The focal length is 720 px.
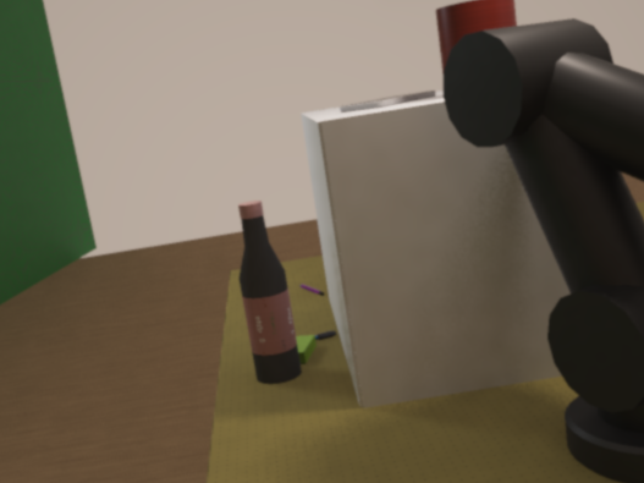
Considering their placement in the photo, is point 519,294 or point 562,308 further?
point 519,294

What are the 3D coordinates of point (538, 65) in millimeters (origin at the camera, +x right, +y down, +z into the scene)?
(183, -149, 621)

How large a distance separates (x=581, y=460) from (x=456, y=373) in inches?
7.83

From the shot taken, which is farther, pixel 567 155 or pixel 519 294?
pixel 519 294

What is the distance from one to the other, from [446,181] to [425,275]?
4.11 inches

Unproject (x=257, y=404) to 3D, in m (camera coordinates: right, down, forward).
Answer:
(-0.078, 0.196, 0.870)

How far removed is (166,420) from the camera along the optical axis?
235.8 cm

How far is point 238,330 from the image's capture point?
1162mm

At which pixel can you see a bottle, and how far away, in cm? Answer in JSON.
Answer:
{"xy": [267, 302], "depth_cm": 90.1}

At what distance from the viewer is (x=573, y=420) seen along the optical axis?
0.65 m

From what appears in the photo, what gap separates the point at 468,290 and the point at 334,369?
232 mm

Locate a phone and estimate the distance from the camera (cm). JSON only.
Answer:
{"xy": [387, 102], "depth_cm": 88.7}

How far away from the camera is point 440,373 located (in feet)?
2.68

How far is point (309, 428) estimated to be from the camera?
2.583 feet

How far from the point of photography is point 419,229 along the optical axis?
30.81 inches

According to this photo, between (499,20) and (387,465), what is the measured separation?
492 millimetres

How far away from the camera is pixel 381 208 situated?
775 mm

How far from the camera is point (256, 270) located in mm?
897
